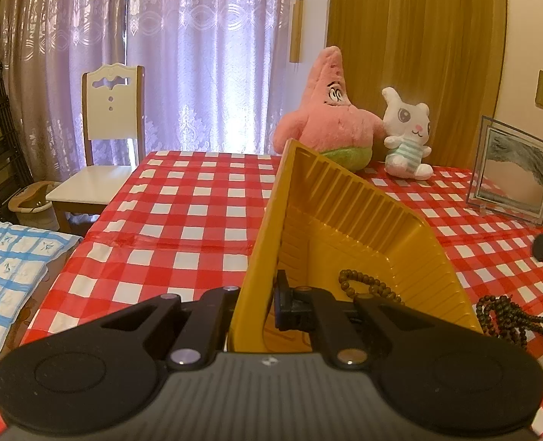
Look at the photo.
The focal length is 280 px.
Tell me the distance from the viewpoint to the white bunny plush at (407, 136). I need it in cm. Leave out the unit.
50.4
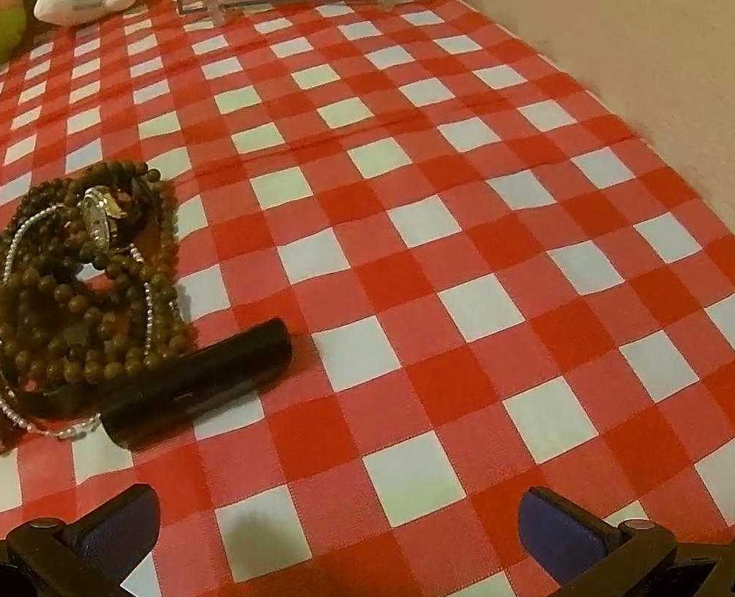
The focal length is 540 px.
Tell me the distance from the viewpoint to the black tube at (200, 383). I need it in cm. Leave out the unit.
19.5
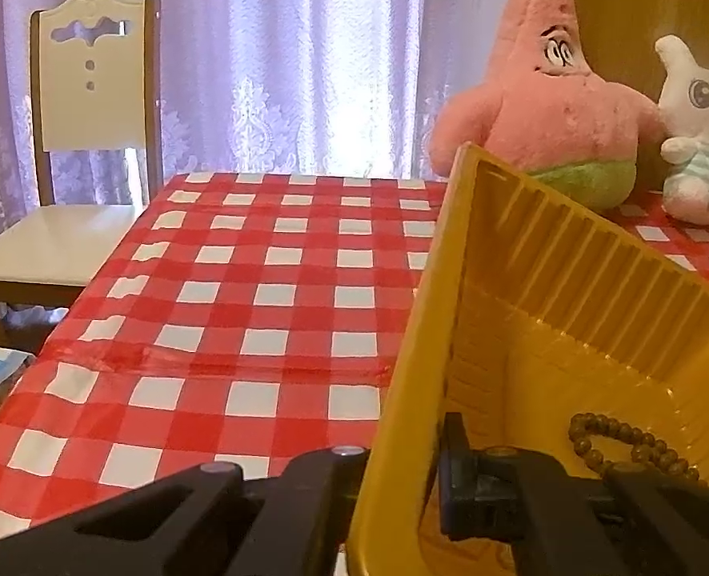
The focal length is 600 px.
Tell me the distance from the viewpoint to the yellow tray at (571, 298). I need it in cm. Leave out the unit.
32.2
